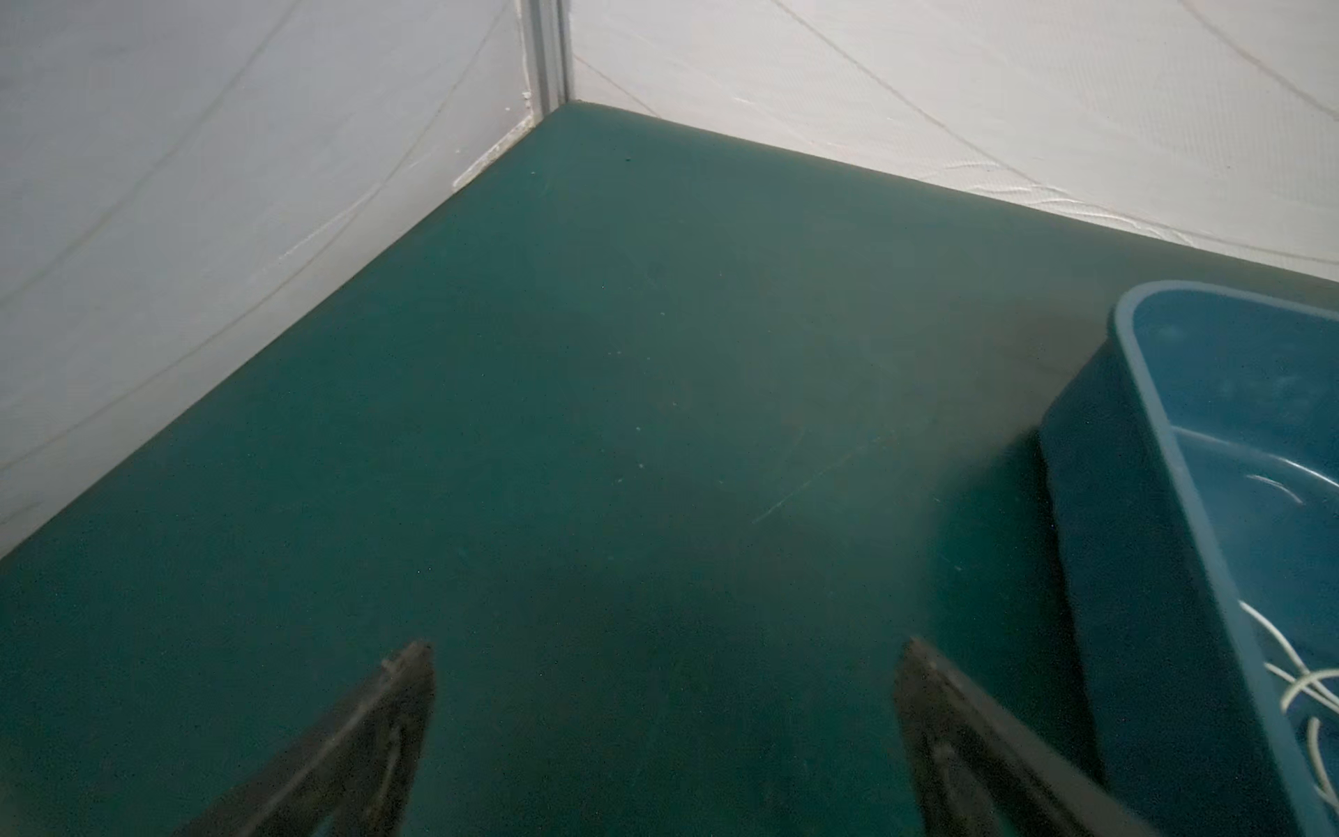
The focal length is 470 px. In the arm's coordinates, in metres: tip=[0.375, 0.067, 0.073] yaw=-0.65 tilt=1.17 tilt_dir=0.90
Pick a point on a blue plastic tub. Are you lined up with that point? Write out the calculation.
Blue plastic tub: at (1192, 425)
Spot straight below the gripper: (645, 729)
Gap right in the image ≈ 0.249 m
Gap up in the image ≈ 0.105 m
Image right, in the arm's axes = (cos(yaw), sin(yaw)) = (cos(-0.65), sin(-0.65)) = (0.796, -0.605)
Image up, in the arm's axes = (-sin(yaw), cos(yaw)) = (0.605, 0.796)
Move = gap right · image right + gap up · image up = 0.249 · (0.796, -0.605) + 0.105 · (0.605, 0.796) = (0.262, -0.067) m
Target = tip + move = (0.375, 0.067) + (0.262, -0.067) = (0.637, 0.000) m
Length of the move = √(0.262² + (-0.067)²) = 0.270 m
Lined up (within 0.02 m)? 0.270 ≥ 0.02, so no
